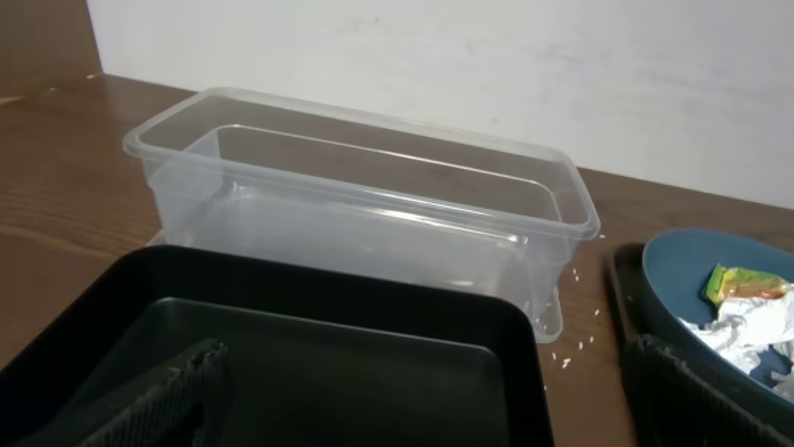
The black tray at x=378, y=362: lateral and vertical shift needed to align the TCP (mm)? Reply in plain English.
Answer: Jog 30 mm to the left and 144 mm down.
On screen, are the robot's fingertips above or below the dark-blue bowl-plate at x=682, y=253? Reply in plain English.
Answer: In the 2D image, the robot's fingertips are below the dark-blue bowl-plate at x=682, y=253.
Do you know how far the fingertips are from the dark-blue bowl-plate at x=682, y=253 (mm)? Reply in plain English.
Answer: 389 mm.
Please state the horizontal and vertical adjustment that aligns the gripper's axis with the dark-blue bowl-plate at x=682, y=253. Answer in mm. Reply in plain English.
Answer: The sideways and vertical offset from the gripper's axis to the dark-blue bowl-plate at x=682, y=253 is 241 mm to the right and 142 mm down.
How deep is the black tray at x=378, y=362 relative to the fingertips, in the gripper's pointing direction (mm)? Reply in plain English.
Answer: Roughly 140 mm ahead of the tips.
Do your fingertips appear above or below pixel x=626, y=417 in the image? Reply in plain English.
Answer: The fingertips appear above pixel x=626, y=417 in the image.
